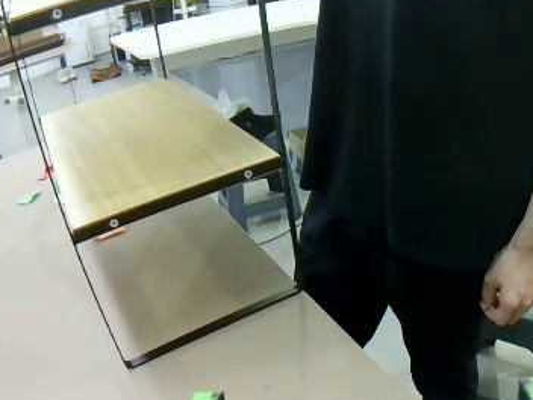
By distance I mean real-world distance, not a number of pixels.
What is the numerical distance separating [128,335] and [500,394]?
1.047 m

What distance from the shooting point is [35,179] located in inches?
39.18

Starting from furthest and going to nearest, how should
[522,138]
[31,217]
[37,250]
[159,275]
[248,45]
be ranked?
1. [248,45]
2. [31,217]
3. [37,250]
4. [159,275]
5. [522,138]

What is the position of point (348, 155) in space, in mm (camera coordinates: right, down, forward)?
(108, -59, 713)

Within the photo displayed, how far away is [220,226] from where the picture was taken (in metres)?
0.740

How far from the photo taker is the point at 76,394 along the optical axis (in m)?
0.497

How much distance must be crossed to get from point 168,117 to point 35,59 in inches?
70.53

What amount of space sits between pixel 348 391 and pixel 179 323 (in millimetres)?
205

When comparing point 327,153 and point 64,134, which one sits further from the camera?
point 327,153

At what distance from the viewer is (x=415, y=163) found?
61.0cm

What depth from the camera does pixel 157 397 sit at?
481 millimetres

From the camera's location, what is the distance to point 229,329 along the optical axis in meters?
0.552

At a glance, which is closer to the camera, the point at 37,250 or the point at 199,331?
the point at 199,331

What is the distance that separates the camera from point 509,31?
19.65 inches

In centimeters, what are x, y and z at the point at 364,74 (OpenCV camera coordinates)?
(11.6, -15.3, 64.7)

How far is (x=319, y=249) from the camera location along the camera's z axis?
84.1 cm

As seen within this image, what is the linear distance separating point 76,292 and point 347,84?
433mm

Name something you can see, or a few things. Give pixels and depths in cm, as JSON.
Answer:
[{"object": "shelf", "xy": [147, 138], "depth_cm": 60.5}]
